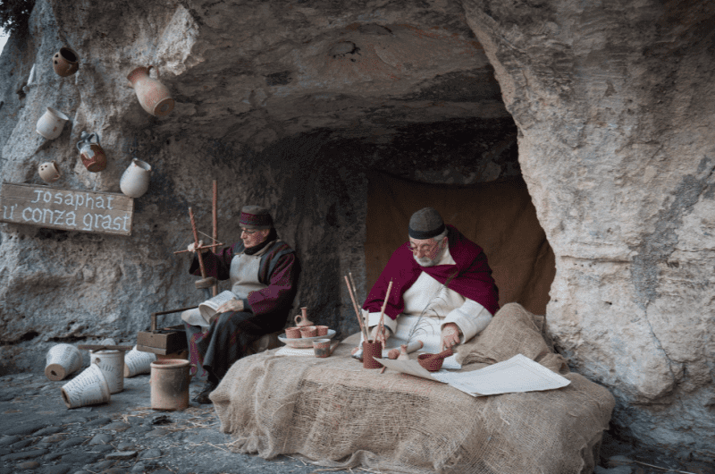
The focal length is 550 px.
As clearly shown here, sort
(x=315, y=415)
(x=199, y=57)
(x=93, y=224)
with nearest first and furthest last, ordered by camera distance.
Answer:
(x=315, y=415)
(x=199, y=57)
(x=93, y=224)

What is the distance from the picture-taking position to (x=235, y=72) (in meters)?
4.04

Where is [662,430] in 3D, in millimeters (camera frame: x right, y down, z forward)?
(1676, 1062, 3025)

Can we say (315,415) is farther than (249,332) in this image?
No

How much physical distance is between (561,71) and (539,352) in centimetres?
156

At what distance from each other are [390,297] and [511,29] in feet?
5.81

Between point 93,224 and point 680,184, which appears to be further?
point 93,224

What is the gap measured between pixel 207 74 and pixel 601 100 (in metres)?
2.67

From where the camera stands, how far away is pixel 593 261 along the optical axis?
3189mm

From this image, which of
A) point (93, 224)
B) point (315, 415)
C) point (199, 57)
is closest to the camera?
point (315, 415)

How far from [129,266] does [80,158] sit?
0.98 meters

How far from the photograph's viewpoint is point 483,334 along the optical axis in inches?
130

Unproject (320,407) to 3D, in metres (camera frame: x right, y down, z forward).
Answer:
(-0.19, 0.87, 2.82)

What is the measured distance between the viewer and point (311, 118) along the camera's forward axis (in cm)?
500

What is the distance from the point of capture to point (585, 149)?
123 inches

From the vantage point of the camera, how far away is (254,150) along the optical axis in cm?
532

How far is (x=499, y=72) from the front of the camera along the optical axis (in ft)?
11.0

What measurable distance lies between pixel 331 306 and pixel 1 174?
3.47m

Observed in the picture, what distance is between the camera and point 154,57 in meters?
4.10

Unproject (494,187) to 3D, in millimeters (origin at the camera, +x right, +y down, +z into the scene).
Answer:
(1479, -535, 5941)

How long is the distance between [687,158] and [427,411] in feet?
6.28

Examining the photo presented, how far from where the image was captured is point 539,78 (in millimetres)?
3109

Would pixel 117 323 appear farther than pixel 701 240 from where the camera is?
Yes
